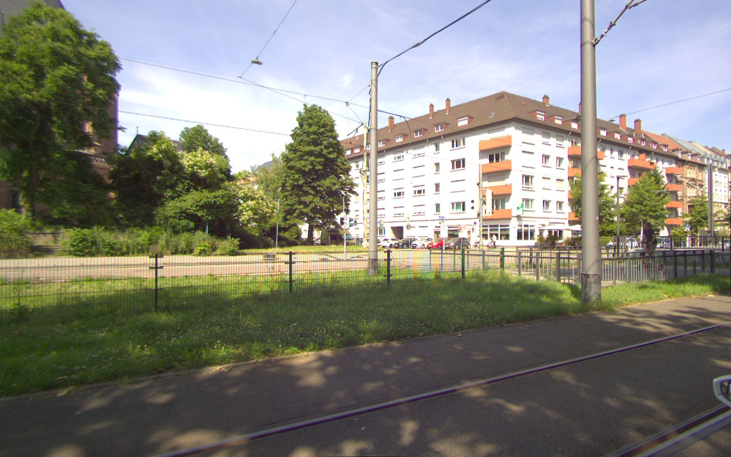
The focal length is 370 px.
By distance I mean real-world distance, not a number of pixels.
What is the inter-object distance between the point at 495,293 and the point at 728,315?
4.08 meters

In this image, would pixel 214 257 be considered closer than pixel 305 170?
Yes

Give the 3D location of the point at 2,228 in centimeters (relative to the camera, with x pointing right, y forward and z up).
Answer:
(-2211, 2268, 18)

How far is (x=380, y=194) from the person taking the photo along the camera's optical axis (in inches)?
2605

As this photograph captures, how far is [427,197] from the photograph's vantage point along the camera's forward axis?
5558 centimetres

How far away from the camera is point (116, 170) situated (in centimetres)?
3377

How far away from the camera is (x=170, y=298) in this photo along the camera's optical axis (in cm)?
808

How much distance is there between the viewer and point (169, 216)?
30.5m

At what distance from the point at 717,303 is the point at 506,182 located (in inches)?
1562

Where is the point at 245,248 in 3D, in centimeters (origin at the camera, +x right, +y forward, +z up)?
(-948, 2891, -131)

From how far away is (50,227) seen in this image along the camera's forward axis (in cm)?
2670

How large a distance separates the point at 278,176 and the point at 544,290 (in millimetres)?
38675

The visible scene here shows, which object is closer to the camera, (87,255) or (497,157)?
(87,255)

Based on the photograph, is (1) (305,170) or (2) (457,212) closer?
(1) (305,170)

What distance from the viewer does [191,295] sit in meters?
8.18

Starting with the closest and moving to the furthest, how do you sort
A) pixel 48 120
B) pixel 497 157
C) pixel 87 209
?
pixel 48 120 < pixel 87 209 < pixel 497 157

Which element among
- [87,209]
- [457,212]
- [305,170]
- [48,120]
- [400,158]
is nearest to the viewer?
[48,120]

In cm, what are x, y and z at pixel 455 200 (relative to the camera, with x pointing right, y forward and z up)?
(1220, 5230, 420)

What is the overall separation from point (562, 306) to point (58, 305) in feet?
30.5

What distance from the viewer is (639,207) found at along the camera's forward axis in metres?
44.0

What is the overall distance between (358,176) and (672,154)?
57090 millimetres

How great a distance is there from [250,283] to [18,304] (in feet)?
15.2

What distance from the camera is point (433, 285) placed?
9720mm
